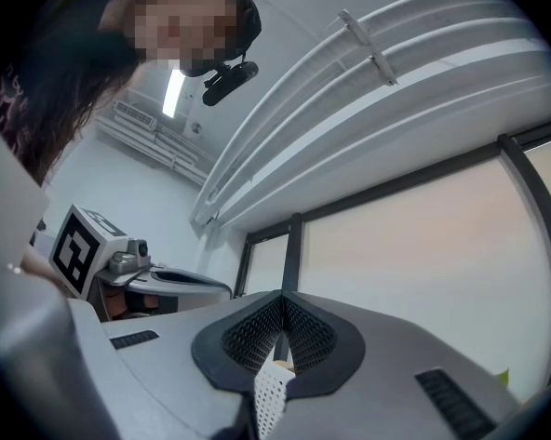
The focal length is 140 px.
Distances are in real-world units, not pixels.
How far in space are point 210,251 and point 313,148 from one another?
210.2cm

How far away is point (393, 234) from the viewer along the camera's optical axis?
0.645 meters

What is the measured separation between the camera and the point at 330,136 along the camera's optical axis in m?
0.767

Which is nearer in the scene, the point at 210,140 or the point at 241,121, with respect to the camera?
the point at 241,121

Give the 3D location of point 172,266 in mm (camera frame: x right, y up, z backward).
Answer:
(-1716, -766, -2009)

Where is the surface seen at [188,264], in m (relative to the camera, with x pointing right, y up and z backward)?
(-1.501, -0.762, -2.168)

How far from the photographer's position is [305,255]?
1.104 metres

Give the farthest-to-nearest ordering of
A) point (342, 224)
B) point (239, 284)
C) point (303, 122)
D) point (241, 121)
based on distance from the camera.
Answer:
point (241, 121) > point (239, 284) > point (342, 224) > point (303, 122)

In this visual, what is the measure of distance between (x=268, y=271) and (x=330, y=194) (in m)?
0.930

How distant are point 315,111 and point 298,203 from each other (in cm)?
66.7

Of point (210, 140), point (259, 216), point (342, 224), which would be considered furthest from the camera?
point (210, 140)

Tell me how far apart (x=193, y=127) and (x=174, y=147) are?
2.190 ft

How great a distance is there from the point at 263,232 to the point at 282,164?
0.843 meters

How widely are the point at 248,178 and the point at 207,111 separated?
5.338 ft

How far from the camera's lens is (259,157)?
100.5 cm

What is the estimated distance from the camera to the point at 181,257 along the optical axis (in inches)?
83.56

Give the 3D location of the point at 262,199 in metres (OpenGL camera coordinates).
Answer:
(-0.122, 0.198, -1.351)

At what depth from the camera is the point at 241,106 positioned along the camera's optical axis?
1659mm

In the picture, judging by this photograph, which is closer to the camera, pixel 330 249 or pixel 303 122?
pixel 303 122

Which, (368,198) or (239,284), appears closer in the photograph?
(368,198)

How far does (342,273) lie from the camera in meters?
0.810

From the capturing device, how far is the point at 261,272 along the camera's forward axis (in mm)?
1455

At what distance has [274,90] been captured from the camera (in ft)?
1.923
